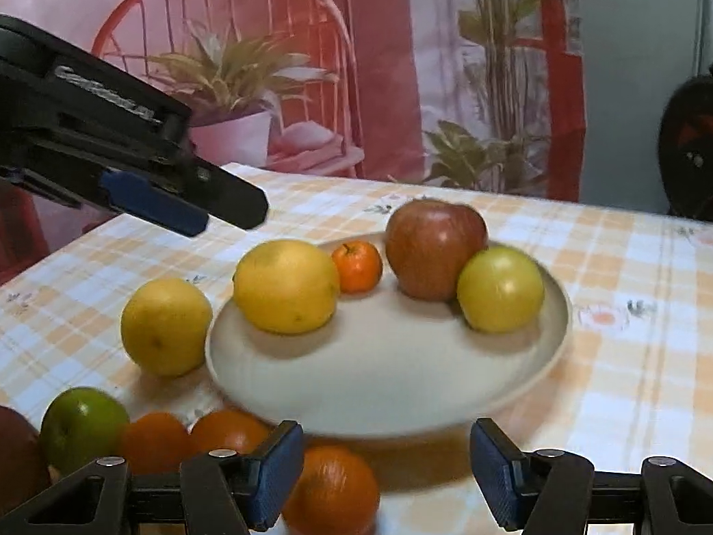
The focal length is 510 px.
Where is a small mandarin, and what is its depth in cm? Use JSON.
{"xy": [356, 266], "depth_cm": 31.8}
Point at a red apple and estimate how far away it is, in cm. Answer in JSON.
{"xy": [436, 249], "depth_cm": 28.2}
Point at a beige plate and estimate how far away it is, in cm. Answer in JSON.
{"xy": [390, 386], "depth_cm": 25.2}
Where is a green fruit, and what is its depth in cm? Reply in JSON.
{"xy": [84, 427], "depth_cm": 19.3}
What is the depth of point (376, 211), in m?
0.47
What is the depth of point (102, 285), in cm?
39.8
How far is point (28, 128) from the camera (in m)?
0.13
